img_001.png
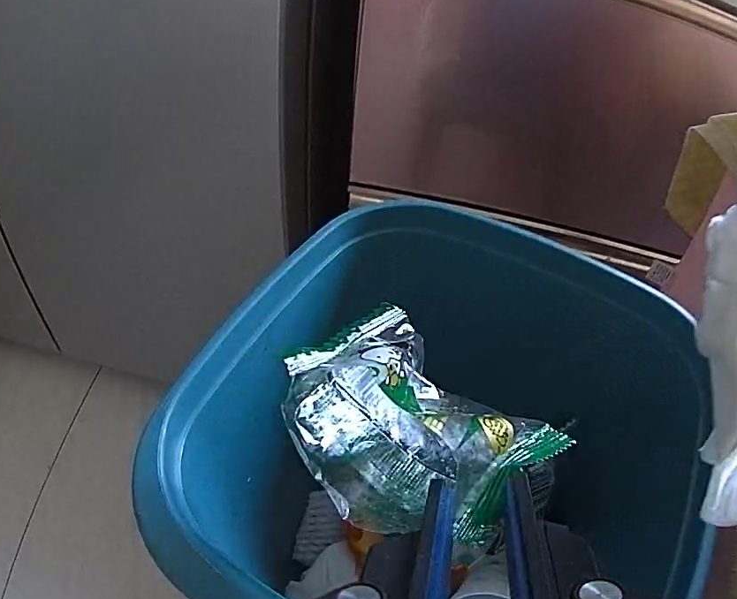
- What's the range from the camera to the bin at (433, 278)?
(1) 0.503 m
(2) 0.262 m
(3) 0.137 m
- (2)
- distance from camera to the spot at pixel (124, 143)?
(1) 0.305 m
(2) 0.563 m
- (2)
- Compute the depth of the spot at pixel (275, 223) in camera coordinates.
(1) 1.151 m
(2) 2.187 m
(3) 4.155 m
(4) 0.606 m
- (4)
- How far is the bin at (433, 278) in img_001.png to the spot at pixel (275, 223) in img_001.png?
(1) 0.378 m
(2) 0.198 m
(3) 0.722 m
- (1)
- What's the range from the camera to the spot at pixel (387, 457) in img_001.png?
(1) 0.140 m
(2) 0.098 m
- (1)
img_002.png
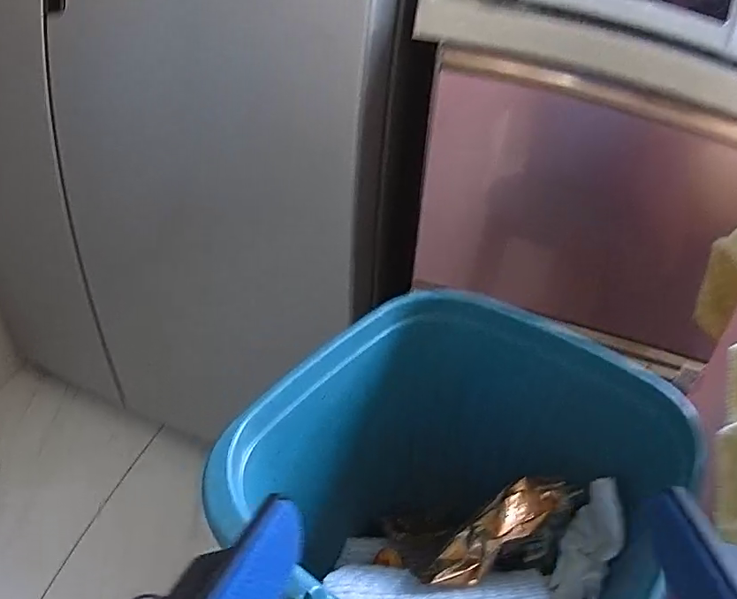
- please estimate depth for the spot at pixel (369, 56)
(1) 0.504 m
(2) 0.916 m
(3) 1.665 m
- (1)
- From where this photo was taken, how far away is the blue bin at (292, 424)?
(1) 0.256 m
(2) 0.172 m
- (1)
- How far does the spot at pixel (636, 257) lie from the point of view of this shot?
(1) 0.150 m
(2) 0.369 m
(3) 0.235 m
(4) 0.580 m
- (4)
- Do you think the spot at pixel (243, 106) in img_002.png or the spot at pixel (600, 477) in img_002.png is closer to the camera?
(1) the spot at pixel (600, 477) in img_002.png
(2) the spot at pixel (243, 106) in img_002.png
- (1)
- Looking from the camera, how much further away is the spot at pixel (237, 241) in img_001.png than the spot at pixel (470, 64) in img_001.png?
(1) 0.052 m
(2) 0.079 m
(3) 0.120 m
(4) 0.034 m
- (3)
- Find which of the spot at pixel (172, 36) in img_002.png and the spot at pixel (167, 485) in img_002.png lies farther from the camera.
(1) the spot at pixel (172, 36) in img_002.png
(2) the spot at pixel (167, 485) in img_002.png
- (2)
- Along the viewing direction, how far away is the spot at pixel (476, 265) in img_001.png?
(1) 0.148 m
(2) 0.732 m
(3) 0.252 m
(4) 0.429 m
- (3)
